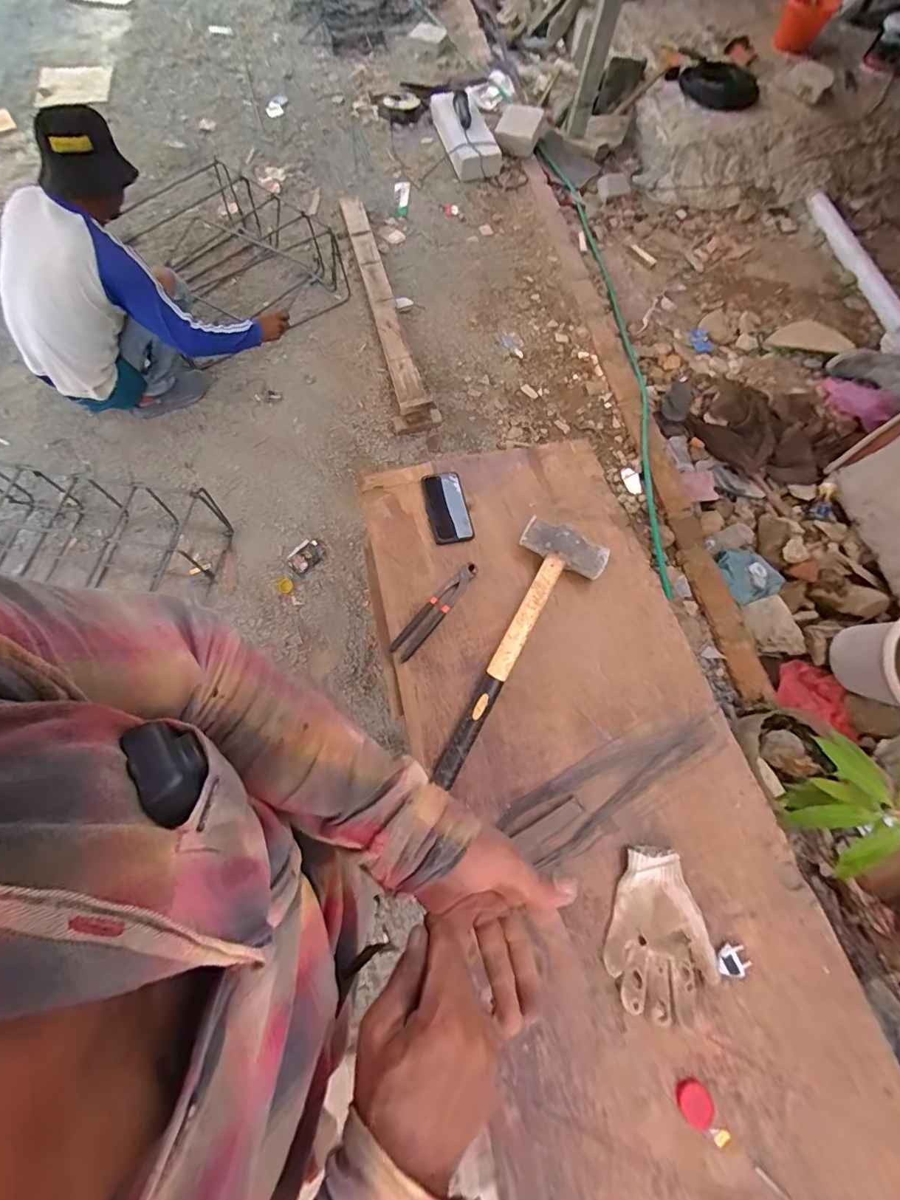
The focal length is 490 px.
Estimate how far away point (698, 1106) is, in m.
0.598
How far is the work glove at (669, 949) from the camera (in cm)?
67.0
